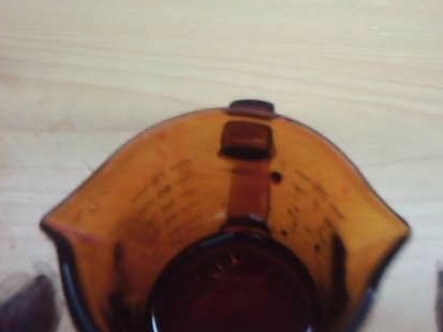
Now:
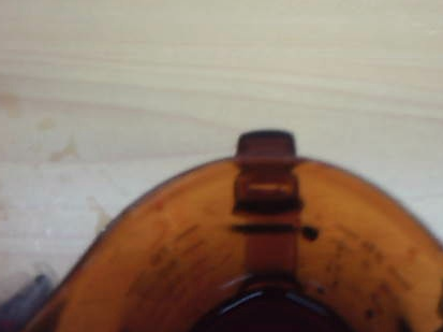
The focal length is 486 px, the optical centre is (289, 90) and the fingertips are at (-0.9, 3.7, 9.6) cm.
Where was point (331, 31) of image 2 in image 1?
[299, 30]
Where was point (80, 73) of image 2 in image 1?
[77, 59]
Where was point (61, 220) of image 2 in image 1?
[59, 178]
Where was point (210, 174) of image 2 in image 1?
[206, 117]
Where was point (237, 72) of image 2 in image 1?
[215, 62]
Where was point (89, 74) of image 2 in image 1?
[84, 60]
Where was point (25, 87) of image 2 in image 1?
[27, 69]
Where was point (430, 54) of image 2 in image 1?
[382, 51]
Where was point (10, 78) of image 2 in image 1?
[14, 62]
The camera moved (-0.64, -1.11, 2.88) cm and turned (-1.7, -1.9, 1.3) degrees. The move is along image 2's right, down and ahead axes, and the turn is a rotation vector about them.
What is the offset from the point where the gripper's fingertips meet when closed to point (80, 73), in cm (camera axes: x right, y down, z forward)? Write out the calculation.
Match in image 1: (77, 59)
Lens distortion: small
Corrected for the turn = (77, 59) rotated by (1.7, 1.9, -1.3) degrees = (95, 50)
Shift in y = 50 - 73 = -23 px
Pixels from centre = 50 - 90 = -40 px
Depth = (focal length × move down - pixels from centre × move ahead) / shift = (486 × (-1.11) - (-40) × 2.88) / (-23) = (-539.46 - (-115.2)) / (-23) = -424.26 / (-23) = 18.4 cm
Right of the camera = (x - centre x) × depth / focal length = (80 - 289) × 18.4 / 486 = -7.9 cm
Down from the camera = (y - centre y) × depth / focal length = (73 - 90) × 18.4 / 486 = -0.6 cm
From the fingertips = (right, down, depth) - fingertips = (-7.9, -0.6, 18.4) - (-0.9, 3.7, 9.6) = (-7.0, -4.3, 8.8) cm
Between the fingers? no
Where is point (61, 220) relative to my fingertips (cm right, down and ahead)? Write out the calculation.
Match in image 1: (59, 178)
Lens distortion: small
Corrected for the turn = (59, 178) rotated by (1.7, 1.9, -1.3) degrees = (81, 167)
Shift in y = 167 - 220 = -53 px
Pixels from centre = 167 - 90 = 77 px
Depth = (focal length × move down - pixels from centre × move ahead) / shift = (486 × (-1.11) - 77 × 2.88) / (-53) = (-539.46 - 221.76) / (-53) = -761.22 / (-53) = 14.4 cm
Right of the camera = (x - centre x) × depth / focal length = (61 - 289) × 14.4 / 486 = -6.8 cm
Down from the camera = (y - centre y) × depth / focal length = (220 - 90) × 14.4 / 486 = 3.9 cm
From the fingertips = (right, down, depth) - fingertips = (-6.8, 3.9, 14.4) - (-0.9, 3.7, 9.6) = (-5.9, 0.2, 4.8) cm
Between the fingers? no
